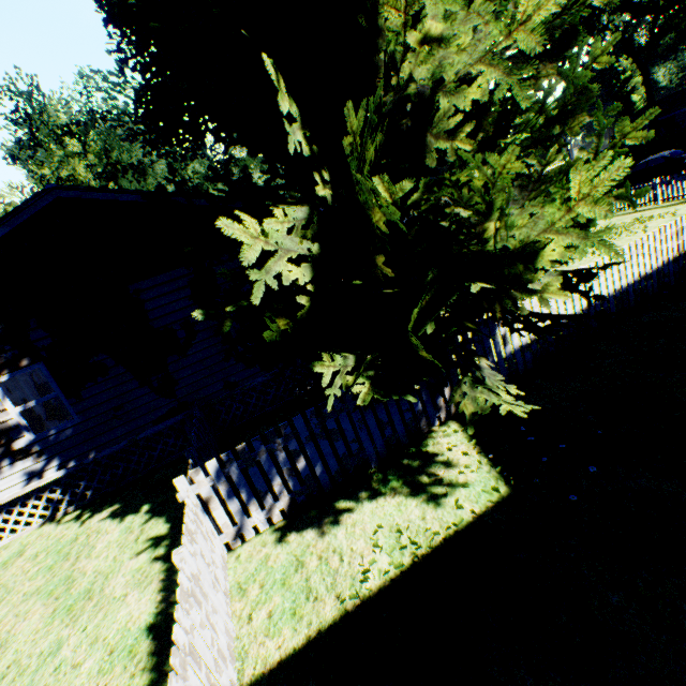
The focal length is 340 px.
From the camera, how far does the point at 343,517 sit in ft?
16.6

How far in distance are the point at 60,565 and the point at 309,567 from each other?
5.38 metres

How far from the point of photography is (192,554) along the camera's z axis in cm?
381

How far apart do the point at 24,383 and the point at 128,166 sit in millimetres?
33459

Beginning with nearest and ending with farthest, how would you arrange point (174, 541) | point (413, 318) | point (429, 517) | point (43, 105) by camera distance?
1. point (413, 318)
2. point (429, 517)
3. point (174, 541)
4. point (43, 105)

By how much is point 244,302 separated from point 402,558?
3.78 m

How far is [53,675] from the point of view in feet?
14.1

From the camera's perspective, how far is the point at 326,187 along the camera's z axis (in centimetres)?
443

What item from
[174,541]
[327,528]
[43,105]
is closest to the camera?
[327,528]

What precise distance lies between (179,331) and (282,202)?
5.62 metres

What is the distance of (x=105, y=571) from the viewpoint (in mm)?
5797

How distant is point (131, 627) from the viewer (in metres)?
4.55

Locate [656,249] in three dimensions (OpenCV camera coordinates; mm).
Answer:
(7298, -2183, 7984)

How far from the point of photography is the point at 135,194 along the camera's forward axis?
752cm

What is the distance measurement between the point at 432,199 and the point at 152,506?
794cm

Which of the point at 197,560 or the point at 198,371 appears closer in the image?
the point at 197,560

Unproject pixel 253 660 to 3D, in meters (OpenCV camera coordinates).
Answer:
(-0.94, 3.35, 3.62)

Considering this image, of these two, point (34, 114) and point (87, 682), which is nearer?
point (87, 682)

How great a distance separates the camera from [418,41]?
358 cm

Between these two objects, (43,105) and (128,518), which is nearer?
(128,518)

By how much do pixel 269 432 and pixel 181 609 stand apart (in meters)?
2.37

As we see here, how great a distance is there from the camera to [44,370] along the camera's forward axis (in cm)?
776

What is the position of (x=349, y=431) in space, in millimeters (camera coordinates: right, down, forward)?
(114, 1448, 5617)
